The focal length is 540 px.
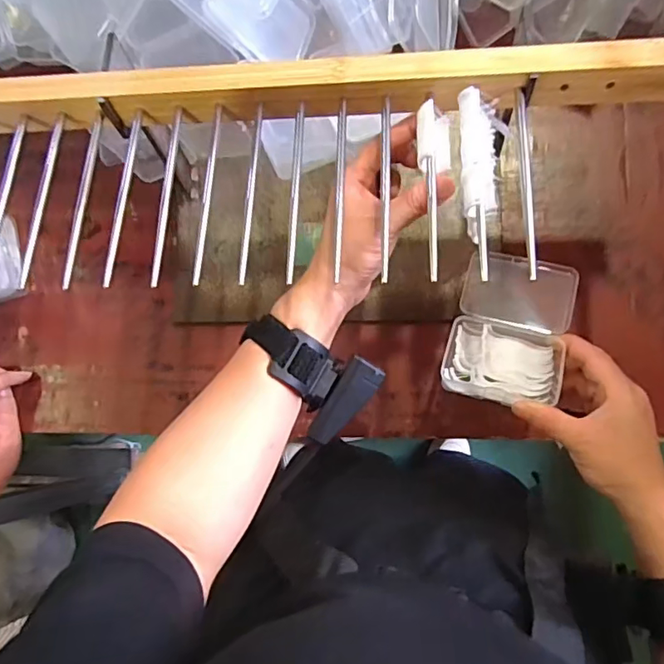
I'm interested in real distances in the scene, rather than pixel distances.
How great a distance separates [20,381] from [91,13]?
1.040 feet

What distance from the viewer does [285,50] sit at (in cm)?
48.8

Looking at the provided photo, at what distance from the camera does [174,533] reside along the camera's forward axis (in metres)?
0.311

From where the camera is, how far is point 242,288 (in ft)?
1.648

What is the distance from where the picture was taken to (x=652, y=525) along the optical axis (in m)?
0.347

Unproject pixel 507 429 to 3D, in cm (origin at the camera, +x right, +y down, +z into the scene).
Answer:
(14.8, 8.3, 44.8)

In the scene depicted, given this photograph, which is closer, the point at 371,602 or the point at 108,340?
the point at 371,602

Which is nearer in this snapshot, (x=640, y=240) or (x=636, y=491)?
(x=636, y=491)

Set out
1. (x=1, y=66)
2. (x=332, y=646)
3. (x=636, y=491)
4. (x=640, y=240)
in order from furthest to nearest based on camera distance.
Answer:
1. (x=1, y=66)
2. (x=640, y=240)
3. (x=636, y=491)
4. (x=332, y=646)

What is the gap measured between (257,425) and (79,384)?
246 mm

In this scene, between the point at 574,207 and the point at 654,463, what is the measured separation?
0.238 m

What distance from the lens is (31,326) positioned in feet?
1.730

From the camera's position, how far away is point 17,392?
0.518 meters

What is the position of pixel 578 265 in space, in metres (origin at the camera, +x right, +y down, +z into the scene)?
(0.218, -0.058, 0.473)

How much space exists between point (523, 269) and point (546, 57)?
0.530 ft

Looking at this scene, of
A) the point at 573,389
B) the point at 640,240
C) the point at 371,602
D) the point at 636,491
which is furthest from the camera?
the point at 640,240

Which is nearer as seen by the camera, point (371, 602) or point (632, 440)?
point (371, 602)

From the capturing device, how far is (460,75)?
13.56 inches

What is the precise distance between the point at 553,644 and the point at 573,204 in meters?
0.362

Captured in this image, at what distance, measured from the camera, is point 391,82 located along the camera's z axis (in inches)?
13.73

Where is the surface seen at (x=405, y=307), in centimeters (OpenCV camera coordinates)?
(6.6, -2.1, 48.2)

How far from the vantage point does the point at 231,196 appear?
0.505 m

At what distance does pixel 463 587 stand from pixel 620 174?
38.6 centimetres
